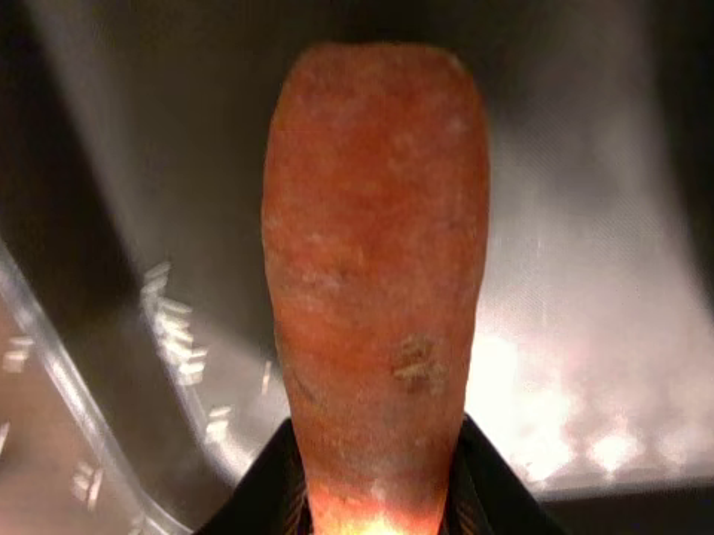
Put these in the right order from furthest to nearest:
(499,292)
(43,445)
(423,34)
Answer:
(43,445), (499,292), (423,34)

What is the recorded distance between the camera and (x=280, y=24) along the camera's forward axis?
7.1cm

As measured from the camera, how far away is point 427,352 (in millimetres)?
65

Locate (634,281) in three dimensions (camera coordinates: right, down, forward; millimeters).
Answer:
(55, 3, 92)

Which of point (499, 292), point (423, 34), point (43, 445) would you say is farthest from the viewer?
point (43, 445)

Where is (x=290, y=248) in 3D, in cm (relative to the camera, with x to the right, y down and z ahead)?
(-0.9, -0.2, 6.4)

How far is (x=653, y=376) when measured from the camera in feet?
0.34

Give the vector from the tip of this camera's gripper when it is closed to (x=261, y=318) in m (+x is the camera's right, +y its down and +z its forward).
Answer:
(-0.023, -0.024, 0.003)

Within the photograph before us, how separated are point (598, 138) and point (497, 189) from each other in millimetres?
18

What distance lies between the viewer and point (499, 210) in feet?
0.28

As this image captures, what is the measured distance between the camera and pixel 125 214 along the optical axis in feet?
0.29

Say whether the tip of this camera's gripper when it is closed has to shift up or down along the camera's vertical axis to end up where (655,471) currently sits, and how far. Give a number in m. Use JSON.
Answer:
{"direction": "down", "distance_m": 0.019}

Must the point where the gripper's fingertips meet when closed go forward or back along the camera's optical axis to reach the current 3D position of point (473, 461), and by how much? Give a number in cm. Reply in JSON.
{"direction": "back", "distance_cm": 2.4}

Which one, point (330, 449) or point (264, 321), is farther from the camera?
point (264, 321)

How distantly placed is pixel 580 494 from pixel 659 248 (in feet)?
0.24

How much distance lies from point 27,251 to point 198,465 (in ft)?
0.21

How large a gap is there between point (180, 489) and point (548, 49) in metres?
0.13

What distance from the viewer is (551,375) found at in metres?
0.10

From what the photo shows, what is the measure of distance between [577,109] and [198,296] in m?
0.08

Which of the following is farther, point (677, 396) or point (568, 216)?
point (677, 396)

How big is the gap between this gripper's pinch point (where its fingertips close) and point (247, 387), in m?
0.03

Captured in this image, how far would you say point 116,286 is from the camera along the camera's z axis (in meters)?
0.10

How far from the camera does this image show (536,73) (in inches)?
2.90

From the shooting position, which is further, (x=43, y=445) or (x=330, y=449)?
(x=43, y=445)

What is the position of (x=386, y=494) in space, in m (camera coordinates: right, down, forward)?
(0.005, 0.035, 0.074)

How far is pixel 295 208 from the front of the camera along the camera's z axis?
0.203 feet

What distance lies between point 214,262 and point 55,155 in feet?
0.10
